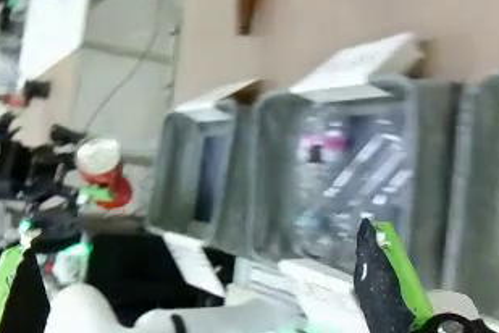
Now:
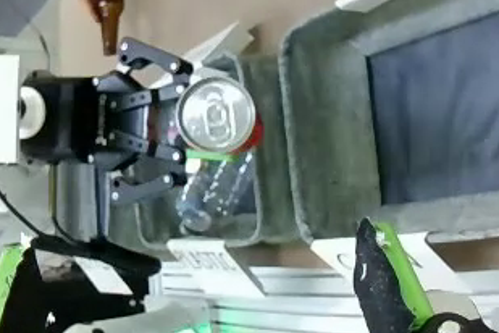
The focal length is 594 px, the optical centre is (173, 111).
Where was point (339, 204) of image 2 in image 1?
[485, 272]
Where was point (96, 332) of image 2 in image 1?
[174, 317]
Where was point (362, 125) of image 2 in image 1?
out of view
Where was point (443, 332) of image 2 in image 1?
on the gripper
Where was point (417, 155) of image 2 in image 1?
out of view
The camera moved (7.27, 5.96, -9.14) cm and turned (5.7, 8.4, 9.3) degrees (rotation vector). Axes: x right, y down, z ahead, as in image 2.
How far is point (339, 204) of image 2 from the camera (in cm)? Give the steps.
Match in image 1: (485, 272)
Lens distortion: too large to triangulate
Estimated depth ≈ 58.5 cm
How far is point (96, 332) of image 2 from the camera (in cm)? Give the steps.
Match in image 1: (174, 317)
Lens distortion: too large to triangulate
Estimated depth ≈ 104.2 cm
